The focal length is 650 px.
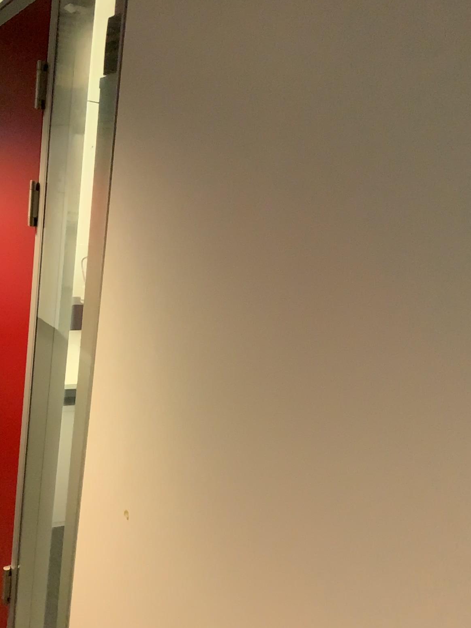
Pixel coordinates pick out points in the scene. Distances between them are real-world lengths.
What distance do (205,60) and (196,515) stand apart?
2.21 feet

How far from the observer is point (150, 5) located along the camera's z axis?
3.78ft

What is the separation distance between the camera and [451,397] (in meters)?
0.56

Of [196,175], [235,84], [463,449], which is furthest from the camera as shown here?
[196,175]

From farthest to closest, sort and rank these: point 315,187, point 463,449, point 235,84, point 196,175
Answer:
point 196,175
point 235,84
point 315,187
point 463,449

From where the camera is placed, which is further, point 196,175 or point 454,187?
point 196,175

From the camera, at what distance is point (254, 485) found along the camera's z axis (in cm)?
82

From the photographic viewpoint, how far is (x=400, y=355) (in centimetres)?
62

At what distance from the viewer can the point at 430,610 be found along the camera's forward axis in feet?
1.90

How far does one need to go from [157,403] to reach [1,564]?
141cm

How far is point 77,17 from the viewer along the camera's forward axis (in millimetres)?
1636

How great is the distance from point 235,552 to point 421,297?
1.49ft

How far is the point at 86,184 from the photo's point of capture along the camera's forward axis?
167 centimetres

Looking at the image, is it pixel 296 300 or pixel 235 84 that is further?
pixel 235 84

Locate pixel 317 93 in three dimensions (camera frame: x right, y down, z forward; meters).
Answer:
(0.09, -0.25, 0.73)

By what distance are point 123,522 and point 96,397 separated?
0.87 feet

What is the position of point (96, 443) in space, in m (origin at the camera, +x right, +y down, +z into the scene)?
(-0.29, 0.27, 1.33)

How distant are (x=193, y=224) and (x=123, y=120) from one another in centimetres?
41

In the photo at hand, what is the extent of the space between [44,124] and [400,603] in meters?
1.47

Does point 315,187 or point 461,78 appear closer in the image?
point 461,78

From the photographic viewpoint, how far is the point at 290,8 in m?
0.78

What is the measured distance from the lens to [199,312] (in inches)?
37.8

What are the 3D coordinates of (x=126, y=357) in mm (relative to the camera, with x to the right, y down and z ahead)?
(-201, 81, 1187)
